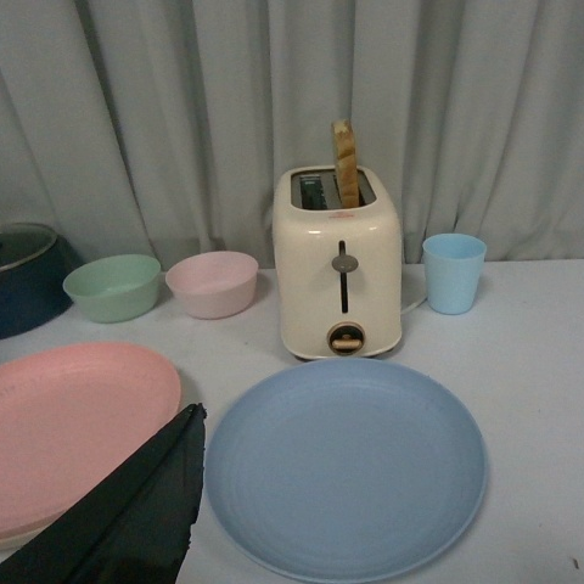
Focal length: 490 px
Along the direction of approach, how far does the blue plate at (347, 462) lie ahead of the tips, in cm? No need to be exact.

Approximately 21 cm

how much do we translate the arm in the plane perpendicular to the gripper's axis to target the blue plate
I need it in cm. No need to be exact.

1 cm left / 26 cm down

